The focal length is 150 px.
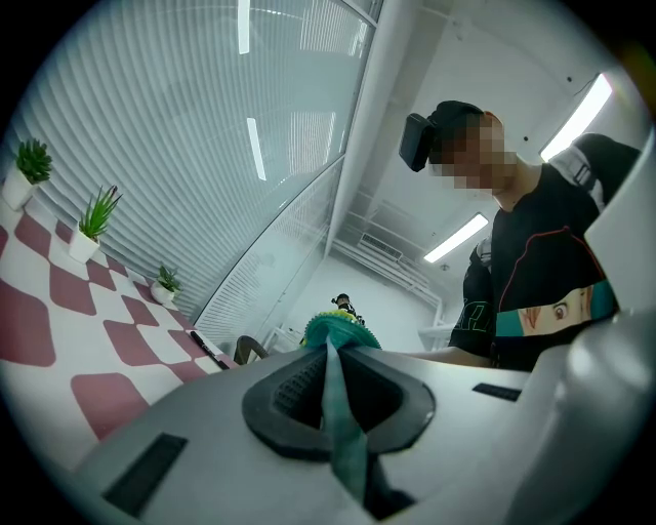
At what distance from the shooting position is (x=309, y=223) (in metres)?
1.41

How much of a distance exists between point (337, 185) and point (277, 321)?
1948 millimetres

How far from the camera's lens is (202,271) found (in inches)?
21.19

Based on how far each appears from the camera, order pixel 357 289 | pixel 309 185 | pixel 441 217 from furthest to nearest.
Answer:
1. pixel 357 289
2. pixel 441 217
3. pixel 309 185

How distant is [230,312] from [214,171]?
0.78 metres

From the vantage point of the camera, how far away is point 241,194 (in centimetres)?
55.1

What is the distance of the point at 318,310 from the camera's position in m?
2.77

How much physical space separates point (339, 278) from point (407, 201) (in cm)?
192.0

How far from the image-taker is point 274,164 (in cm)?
62.1

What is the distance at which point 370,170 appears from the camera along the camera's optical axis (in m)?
2.20

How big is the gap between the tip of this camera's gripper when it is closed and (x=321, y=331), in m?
0.02

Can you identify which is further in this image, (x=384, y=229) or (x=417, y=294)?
(x=417, y=294)

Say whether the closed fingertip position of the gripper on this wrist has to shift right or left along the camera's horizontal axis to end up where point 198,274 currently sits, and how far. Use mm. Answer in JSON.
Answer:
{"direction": "left", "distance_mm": 545}

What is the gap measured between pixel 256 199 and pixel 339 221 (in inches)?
83.20

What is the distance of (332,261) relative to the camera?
130.72 inches

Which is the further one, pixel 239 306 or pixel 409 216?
pixel 409 216

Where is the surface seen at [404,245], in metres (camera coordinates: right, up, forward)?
(1.489, 0.373, 2.901)

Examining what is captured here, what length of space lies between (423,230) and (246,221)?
2824 millimetres

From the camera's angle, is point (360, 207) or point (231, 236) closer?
point (231, 236)

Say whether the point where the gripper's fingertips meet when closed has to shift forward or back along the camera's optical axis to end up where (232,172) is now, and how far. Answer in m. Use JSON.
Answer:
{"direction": "forward", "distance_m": 0.343}

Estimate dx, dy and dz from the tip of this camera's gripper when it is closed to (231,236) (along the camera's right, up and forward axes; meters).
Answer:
(-0.444, 0.177, 0.503)

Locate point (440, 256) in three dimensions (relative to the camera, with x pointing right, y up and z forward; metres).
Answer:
(1.723, 0.115, 2.116)

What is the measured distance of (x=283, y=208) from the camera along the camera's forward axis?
2.909 ft

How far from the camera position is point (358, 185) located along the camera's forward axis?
244.2 centimetres

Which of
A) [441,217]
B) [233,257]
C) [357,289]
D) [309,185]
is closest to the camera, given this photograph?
[233,257]

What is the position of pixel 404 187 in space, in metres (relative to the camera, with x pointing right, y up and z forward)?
(1.165, 1.206, 2.135)

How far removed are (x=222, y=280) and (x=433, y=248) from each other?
2.60 metres
